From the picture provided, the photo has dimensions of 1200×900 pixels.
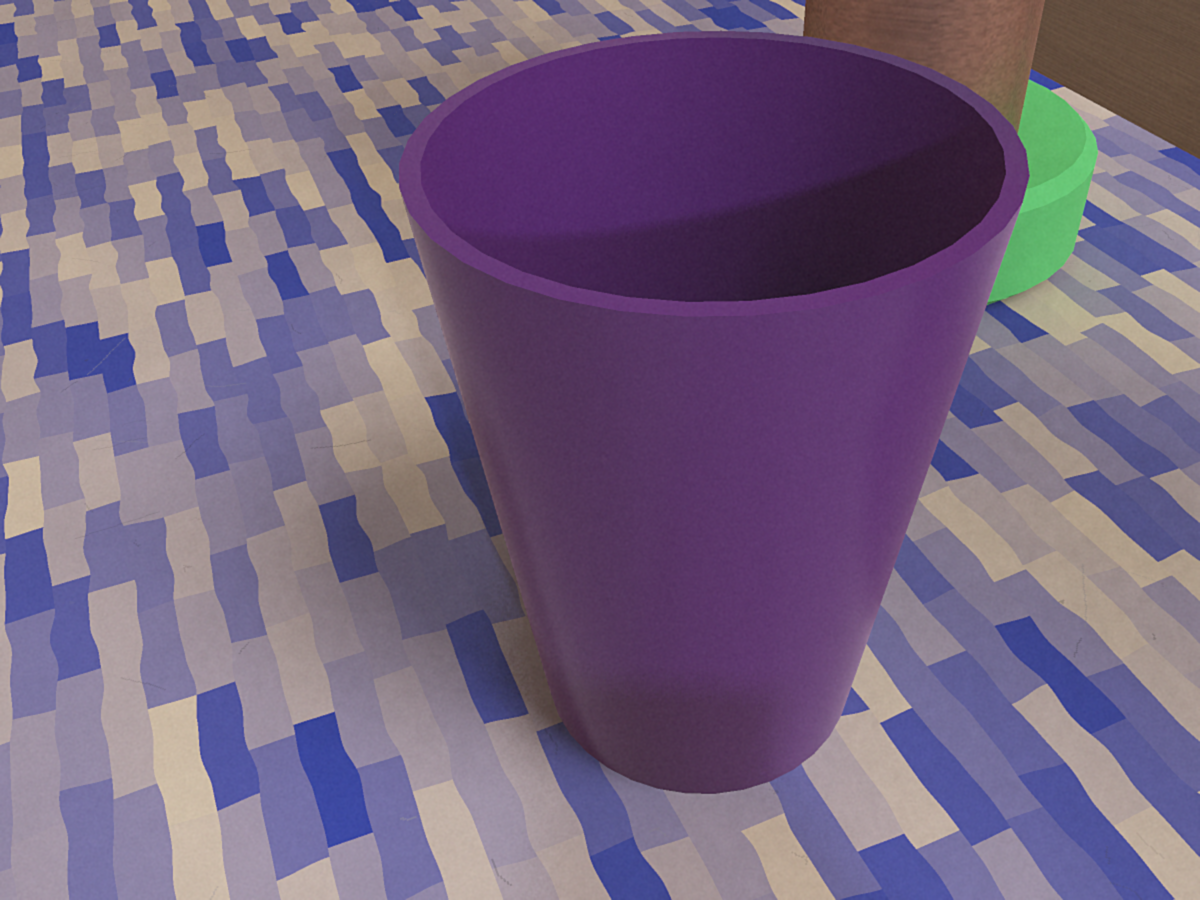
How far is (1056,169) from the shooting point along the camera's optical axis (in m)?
0.319

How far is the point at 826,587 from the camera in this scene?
0.174m

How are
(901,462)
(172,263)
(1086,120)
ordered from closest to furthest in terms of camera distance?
(901,462)
(172,263)
(1086,120)

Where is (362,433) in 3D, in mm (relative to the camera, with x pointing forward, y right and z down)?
(299, -61, -4)

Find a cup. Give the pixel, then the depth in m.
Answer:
[708,427], 0.143 m

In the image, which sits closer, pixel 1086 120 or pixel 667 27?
pixel 1086 120

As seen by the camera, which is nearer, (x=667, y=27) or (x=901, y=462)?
(x=901, y=462)

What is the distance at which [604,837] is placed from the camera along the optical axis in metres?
0.207

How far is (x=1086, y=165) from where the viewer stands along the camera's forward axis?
0.325 meters

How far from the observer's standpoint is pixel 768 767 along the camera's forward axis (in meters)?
0.210

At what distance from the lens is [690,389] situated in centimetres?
13.8

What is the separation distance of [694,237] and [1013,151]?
0.223 feet

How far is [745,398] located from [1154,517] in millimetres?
167

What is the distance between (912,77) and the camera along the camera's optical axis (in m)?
0.180

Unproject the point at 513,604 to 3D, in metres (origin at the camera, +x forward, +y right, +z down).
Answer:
(0.251, -0.019, 0.034)

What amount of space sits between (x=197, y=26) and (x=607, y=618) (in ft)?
1.500

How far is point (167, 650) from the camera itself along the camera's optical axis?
0.805 feet

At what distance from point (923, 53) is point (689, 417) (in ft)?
0.660
